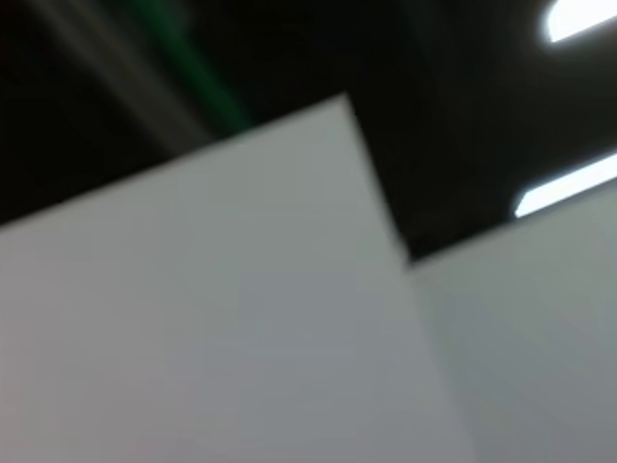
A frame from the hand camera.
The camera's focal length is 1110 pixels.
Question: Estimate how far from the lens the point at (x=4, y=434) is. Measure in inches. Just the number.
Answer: 37.9

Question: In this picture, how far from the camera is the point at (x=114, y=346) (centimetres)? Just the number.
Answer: 98.0

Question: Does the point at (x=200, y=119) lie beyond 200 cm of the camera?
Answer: Yes

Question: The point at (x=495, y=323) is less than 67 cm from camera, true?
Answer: No

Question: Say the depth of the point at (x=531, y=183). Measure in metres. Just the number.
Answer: 4.193

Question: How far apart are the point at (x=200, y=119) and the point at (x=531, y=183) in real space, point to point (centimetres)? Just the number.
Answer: 142.6

